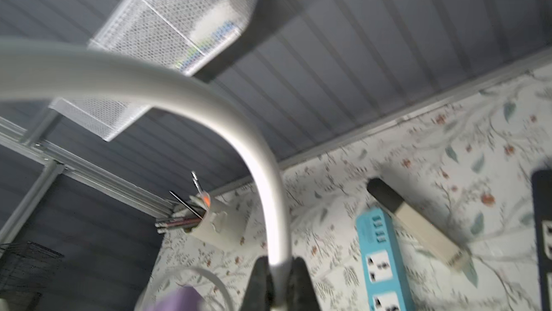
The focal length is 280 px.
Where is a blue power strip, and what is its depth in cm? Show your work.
Location: (389, 300)
Opposite edges: (365, 279), (404, 271)
Apparent size = √((404 - 365)² + (279 - 271)²) = 40 px
True size ≈ 5.4 cm
Depth = focal length × true size / apparent size = 280 × 5.4 / 40 = 37.8 cm
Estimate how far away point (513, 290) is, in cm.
31.5
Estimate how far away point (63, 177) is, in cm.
83.0
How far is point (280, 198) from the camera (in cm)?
7.9
